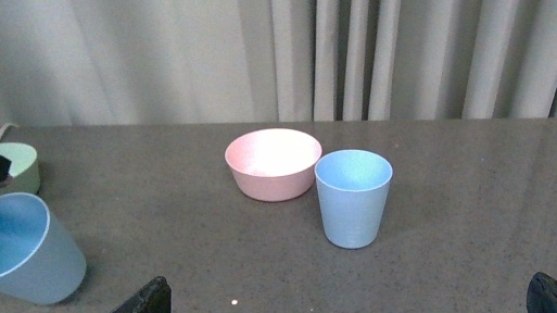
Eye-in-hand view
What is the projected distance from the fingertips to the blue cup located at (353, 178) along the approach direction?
Around 33.9 centimetres.
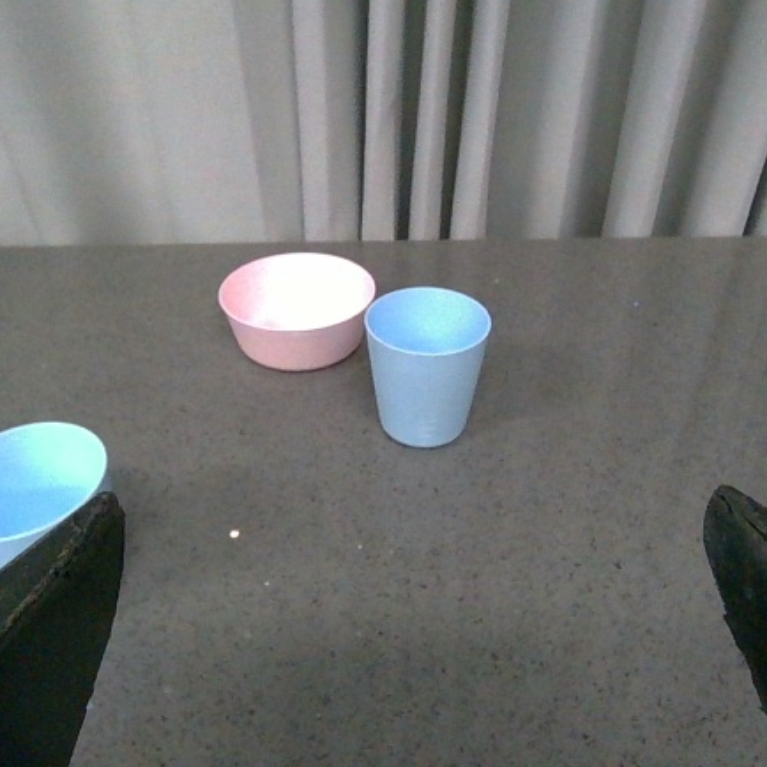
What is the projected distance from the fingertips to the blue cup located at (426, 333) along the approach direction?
Around 33.9 centimetres.
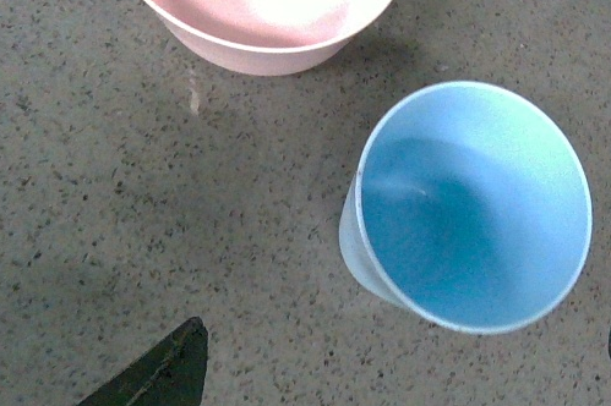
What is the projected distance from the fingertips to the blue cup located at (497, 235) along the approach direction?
Around 8.4 centimetres.
